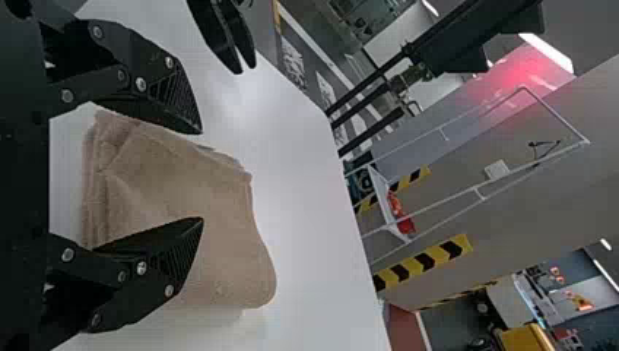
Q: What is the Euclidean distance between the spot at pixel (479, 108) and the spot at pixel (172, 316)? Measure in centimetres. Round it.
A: 256 centimetres
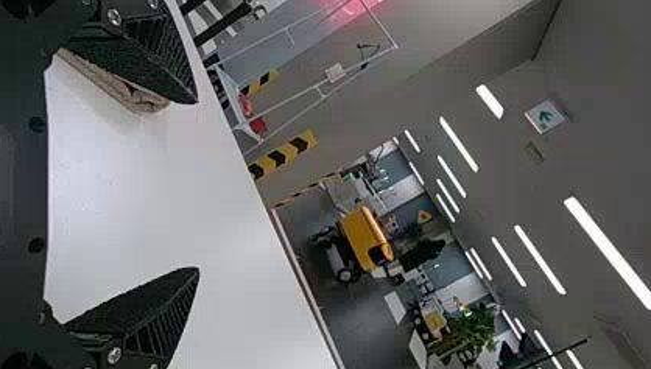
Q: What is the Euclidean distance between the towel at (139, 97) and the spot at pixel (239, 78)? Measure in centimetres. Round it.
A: 240 centimetres
